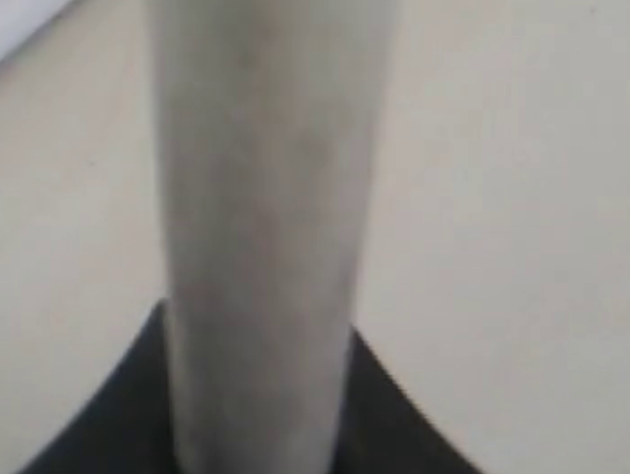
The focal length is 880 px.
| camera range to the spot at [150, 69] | 0.177 meters |
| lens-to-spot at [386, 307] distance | 0.207 meters |
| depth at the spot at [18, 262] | 0.203 meters |
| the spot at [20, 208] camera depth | 0.198 meters |
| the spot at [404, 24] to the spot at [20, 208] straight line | 0.094 meters |
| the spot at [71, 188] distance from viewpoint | 0.195 meters |
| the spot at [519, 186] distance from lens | 0.194 meters |
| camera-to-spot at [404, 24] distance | 0.180 meters |
